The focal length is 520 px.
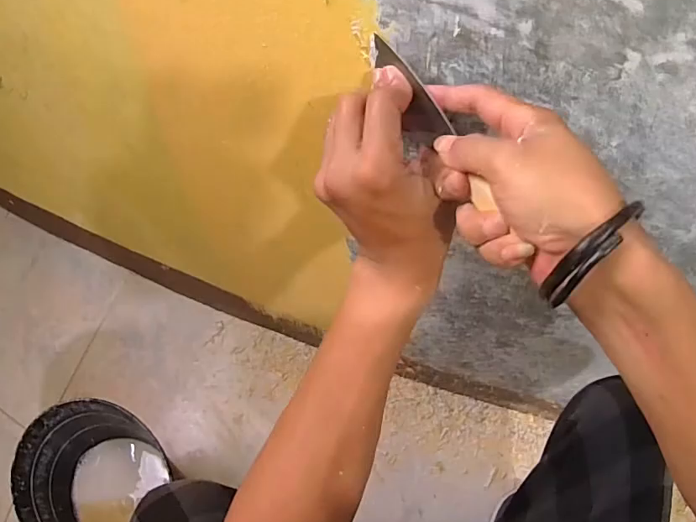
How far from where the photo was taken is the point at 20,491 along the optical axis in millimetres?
522

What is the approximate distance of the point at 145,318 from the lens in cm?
89.1

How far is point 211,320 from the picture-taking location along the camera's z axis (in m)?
0.895

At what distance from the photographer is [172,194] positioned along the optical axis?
63.0 centimetres

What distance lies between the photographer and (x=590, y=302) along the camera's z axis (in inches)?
9.09

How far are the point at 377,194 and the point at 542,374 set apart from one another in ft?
1.592

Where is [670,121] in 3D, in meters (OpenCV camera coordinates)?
(0.201, -0.085, 0.268)

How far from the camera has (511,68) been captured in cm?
29.1

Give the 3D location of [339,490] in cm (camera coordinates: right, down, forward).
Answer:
(-0.7, 14.9, 31.2)

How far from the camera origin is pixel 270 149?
0.464 m

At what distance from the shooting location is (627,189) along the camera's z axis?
327 millimetres

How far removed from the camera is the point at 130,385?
827 millimetres

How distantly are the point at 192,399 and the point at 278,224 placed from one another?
1.337 ft

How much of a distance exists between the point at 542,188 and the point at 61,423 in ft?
2.134

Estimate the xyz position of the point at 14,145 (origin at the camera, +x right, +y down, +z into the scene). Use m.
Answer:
(-0.547, -0.174, 0.698)

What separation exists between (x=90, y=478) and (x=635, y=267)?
2.387 ft

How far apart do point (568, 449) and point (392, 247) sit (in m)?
0.266
